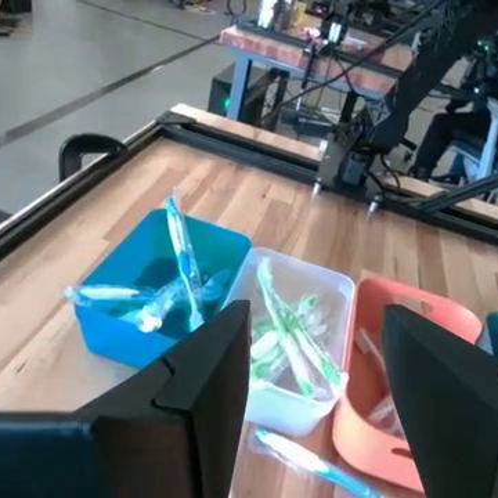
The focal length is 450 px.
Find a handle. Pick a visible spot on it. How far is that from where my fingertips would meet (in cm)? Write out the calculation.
Where the fingertips would meet: at (319, 331), depth ≈ 11.0 cm
Handle: at (83, 144), depth ≈ 67.4 cm
Forward = object depth - fingertip depth = 67.4 - 11.0 = 56.4 cm
Right of the fingertips ≈ -30.4 cm
Down from the fingertips ≈ -18.3 cm
Straight-line distance = √(forward² + right² + down²) = √(56.4² + (-30.4)² + (-18.3)²) = 66.6 cm
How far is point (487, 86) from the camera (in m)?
1.782
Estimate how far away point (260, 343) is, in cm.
40.0
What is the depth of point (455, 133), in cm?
214.8
